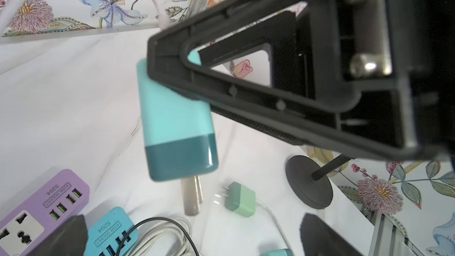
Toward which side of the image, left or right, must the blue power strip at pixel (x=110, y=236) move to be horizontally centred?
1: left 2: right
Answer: 2: right
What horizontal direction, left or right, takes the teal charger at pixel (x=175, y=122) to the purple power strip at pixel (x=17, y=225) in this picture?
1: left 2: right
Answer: 1: left
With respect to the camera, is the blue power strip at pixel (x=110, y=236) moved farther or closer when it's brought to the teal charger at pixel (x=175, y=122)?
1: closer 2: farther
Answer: 1: closer
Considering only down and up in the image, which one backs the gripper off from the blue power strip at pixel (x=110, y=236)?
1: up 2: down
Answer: 1: up
